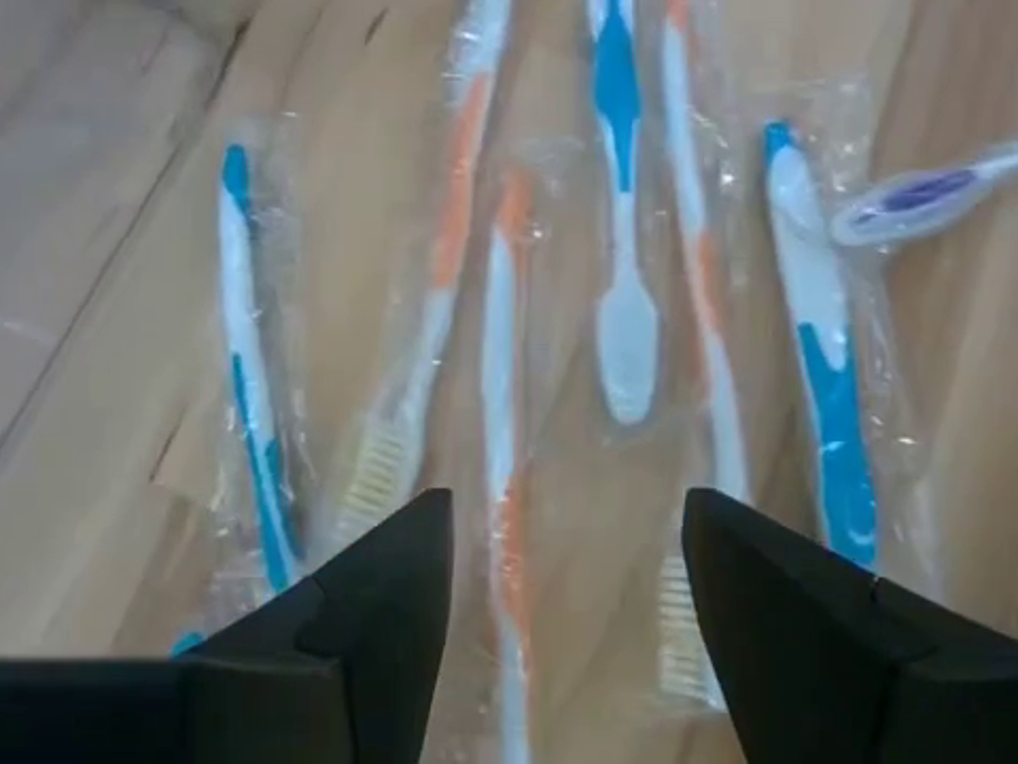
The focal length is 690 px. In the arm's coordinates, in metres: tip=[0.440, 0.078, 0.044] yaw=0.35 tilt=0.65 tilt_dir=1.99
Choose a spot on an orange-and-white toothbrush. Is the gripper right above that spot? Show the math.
Orange-and-white toothbrush: at (512, 404)
Spot straight below the gripper: (574, 537)
Offset right in the image ≈ -0.014 m
Offset up in the image ≈ 0.032 m
Image right, in the arm's axes = (cos(yaw), sin(yaw)) = (cos(0.35), sin(0.35)) = (0.939, 0.343)
Image up, in the arm's axes = (-sin(yaw), cos(yaw)) = (-0.343, 0.939)
Move = offset right × image right + offset up × image up = -0.014 × (0.939, 0.343) + 0.032 × (-0.343, 0.939) = (-0.024, 0.025) m
New position = tip + move = (0.440, 0.078) + (-0.024, 0.025) = (0.416, 0.103) m
Length of the move = √((-0.024)² + 0.025²) = 0.035 m
Lined up (within 0.02 m)? 0.035 ≥ 0.02, so no
